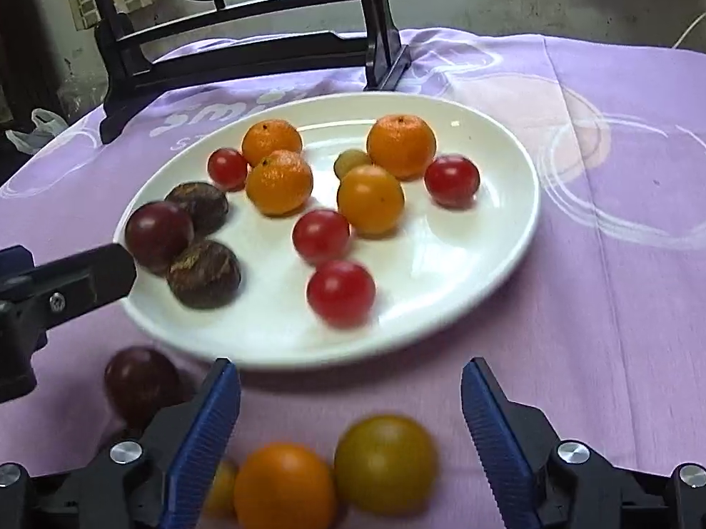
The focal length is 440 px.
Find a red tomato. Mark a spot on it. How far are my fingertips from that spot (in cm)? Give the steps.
Where the fingertips would meet: pixel (355, 375), depth ≈ 12.9 cm
Red tomato: pixel (320, 237), depth ≈ 22.4 cm
Ahead = object depth − fingertip depth = 22.4 − 12.9 = 9.5 cm
Right of the fingertips ≈ -1.7 cm
Down from the fingertips ≈ -4.5 cm
Distance = √(ahead² + right² + down²) = √(9.5² + (-1.7)² + (-4.5)²) = 10.6 cm
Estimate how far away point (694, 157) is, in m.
0.25
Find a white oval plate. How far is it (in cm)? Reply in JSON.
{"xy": [447, 259], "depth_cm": 22.6}
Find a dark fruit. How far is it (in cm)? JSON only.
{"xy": [157, 230], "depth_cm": 22.7}
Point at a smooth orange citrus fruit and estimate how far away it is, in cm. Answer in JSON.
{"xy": [284, 488], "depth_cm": 12.9}
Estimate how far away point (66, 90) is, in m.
1.28
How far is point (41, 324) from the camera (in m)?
0.09
